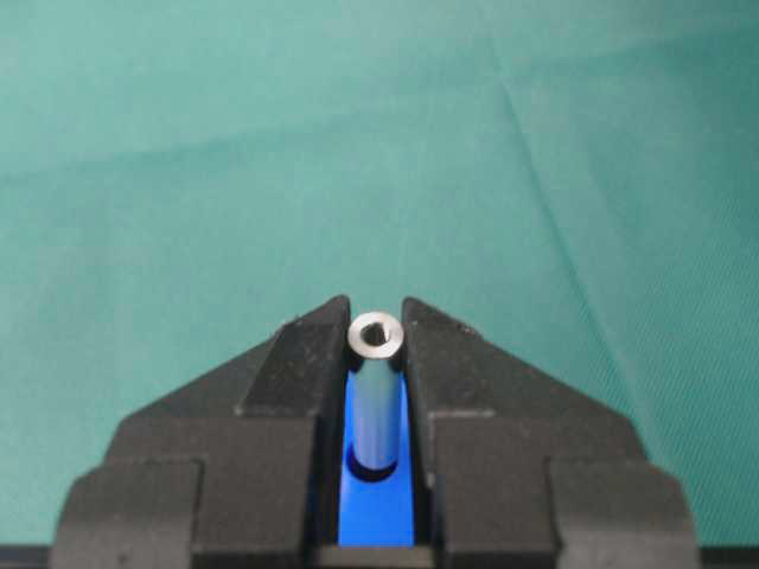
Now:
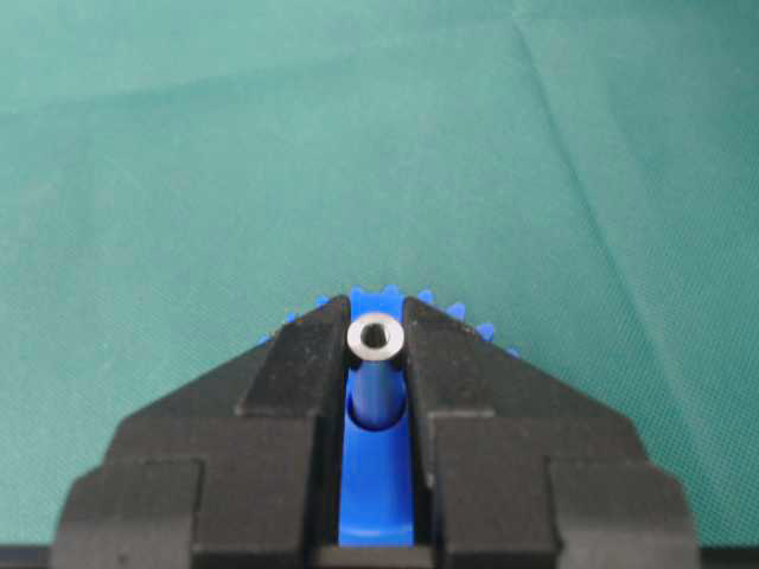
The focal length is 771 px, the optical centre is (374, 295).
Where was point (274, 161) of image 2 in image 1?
[277, 218]
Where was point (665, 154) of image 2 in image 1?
[640, 211]
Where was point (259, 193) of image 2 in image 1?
[263, 249]
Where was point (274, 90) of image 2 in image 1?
[277, 150]
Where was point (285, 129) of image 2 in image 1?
[287, 188]
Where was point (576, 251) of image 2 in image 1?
[557, 304]
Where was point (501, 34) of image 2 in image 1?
[488, 96]
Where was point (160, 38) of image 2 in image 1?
[171, 99]
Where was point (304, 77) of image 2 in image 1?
[305, 137]
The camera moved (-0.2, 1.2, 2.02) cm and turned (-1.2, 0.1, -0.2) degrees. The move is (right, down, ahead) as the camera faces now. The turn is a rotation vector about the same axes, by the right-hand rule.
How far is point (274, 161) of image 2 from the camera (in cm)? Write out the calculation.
Same point in image 1: (277, 218)
Lens distortion: small
Without the rotation = (277, 218) rotated by (1.2, -0.1, 0.2) degrees = (276, 201)
Disparity in y = 201 - 161 = 40 px
Pixels from centre = 201 - 295 = -94 px
Depth = (focal length × move down - pixels from centre × move ahead) / disparity = (771 × 1.2 - (-94) × 2.02) / 40 = (925.2 - (-189.88)) / 40 = 1115.08 / 40 = 27.9 cm
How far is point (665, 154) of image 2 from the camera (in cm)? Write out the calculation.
Same point in image 1: (640, 211)
Lens distortion: small
Without the rotation = (640, 211) rotated by (1.2, -0.1, 0.2) degrees = (639, 196)
Disparity in y = 196 - 154 = 42 px
Pixels from centre = 196 - 295 = -99 px
Depth = (focal length × move down - pixels from centre × move ahead) / disparity = (771 × 1.2 - (-99) × 2.02) / 42 = (925.2 - (-199.98)) / 42 = 1125.18 / 42 = 26.8 cm
